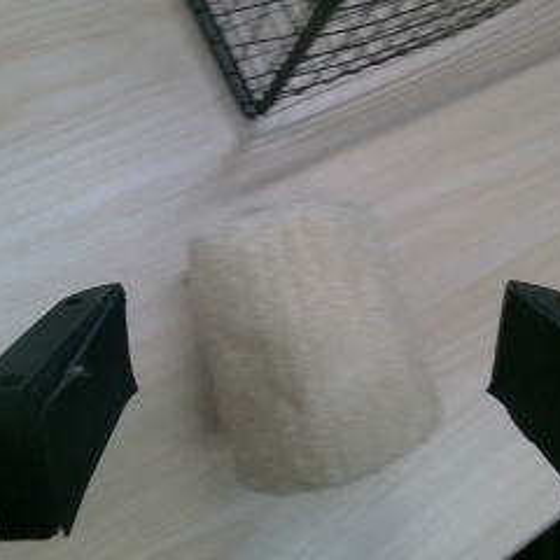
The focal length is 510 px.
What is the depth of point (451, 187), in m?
0.221
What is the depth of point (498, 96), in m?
0.232
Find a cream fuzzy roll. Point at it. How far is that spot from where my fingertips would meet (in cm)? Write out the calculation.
Where the fingertips would meet: pixel (307, 313), depth ≈ 11.4 cm
Cream fuzzy roll: pixel (327, 400), depth ≈ 13.2 cm
Ahead = object depth - fingertip depth = 13.2 - 11.4 = 1.8 cm
Right of the fingertips ≈ 0.7 cm
Down from the fingertips ≈ 2.4 cm
Distance = √(ahead² + right² + down²) = √(1.8² + 0.7² + 2.4²) = 3.1 cm
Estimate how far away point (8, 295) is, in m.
0.170
